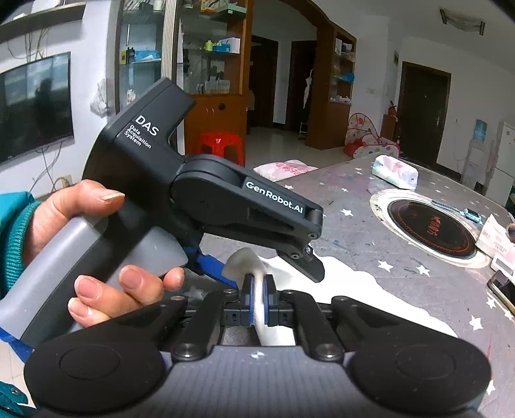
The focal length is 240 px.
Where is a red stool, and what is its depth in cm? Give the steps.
Location: (226, 145)
Edges: (198, 139), (243, 151)
Apparent span = sqrt((243 - 198)^2 + (151 - 139)^2) = 47 px
Real span: about 40.6 cm
Depth = focal length * real span / apparent span = 240 * 40.6 / 47 = 207.3 cm
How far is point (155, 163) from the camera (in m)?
0.116
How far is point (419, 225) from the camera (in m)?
0.413
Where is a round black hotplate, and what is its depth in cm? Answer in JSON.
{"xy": [426, 224], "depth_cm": 42.2}
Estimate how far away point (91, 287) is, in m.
0.090
